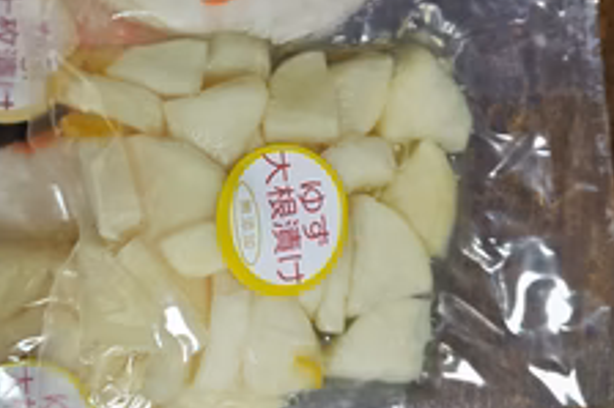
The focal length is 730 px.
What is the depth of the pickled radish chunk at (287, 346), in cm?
24.5
